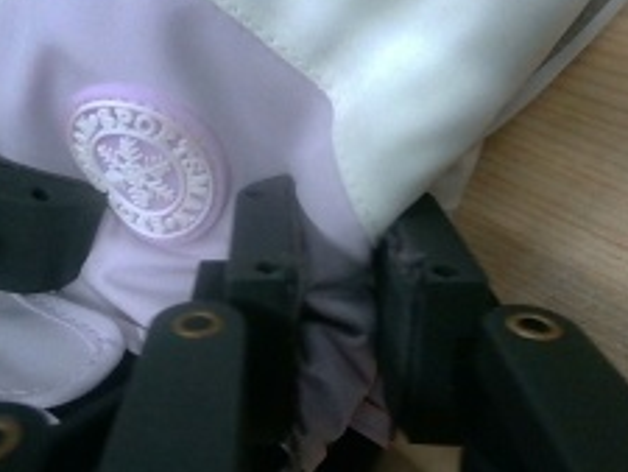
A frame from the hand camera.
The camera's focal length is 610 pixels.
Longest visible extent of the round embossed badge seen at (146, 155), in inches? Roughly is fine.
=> Physically, the round embossed badge seen at (146, 155) is about 1 in in length.
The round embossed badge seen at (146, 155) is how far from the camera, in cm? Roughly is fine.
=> The round embossed badge seen at (146, 155) has a depth from the camera of 9 cm.
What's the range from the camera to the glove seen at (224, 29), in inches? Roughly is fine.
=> Measured from the camera, the glove seen at (224, 29) is 4 in away.
